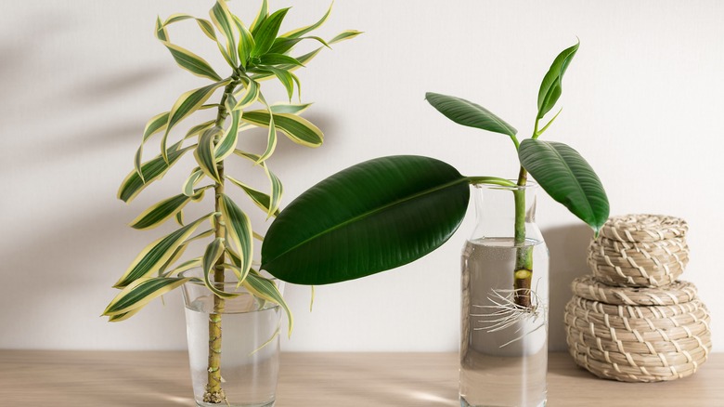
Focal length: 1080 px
Q1. How wide does the green and yellow striped leaf located at 157,254 measure, in millimetres? Reply in plain English.
A1. To grasp the green and yellow striped leaf located at 157,254, the gripper must open about 23 millimeters.

Q2. Distance between the plant stem in water located at 217,281 and the basket lid located at 633,293 please
I need it in millimetres. Reply in plain English.
A2. In the real scene, the plant stem in water located at 217,281 and the basket lid located at 633,293 are separated by 402 millimeters, point to point.

Q3. Ignore everything else; how wide is the stacked woven basket located at 638,304, in millimetres? Reply in plain English.
A3. The stacked woven basket located at 638,304 measures 134 millimeters across.

